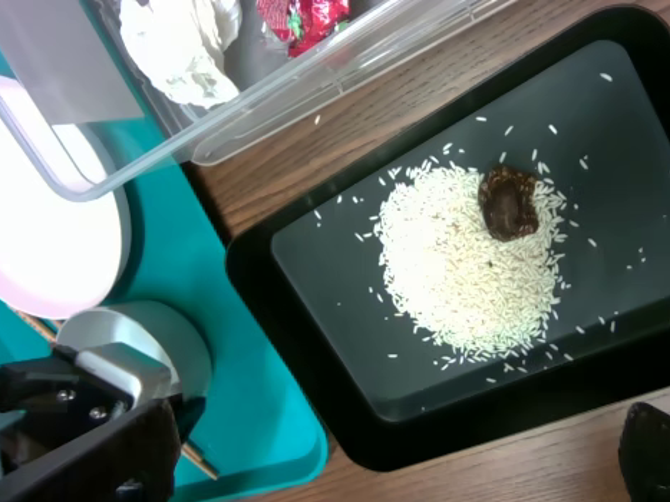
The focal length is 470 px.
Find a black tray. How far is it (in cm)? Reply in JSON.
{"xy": [408, 410], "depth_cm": 34.1}
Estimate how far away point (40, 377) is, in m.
0.239
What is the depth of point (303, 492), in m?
0.401
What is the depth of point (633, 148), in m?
0.248
